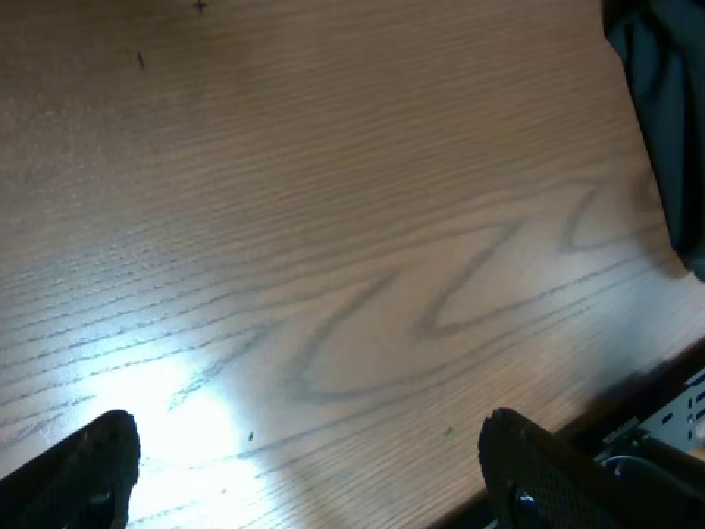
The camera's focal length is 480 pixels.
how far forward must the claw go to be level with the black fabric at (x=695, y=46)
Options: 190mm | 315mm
315mm
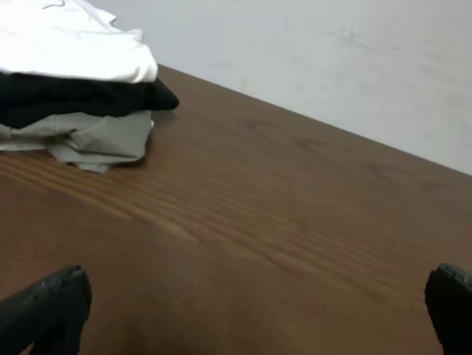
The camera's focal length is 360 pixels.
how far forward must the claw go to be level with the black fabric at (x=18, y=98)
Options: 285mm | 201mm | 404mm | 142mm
201mm
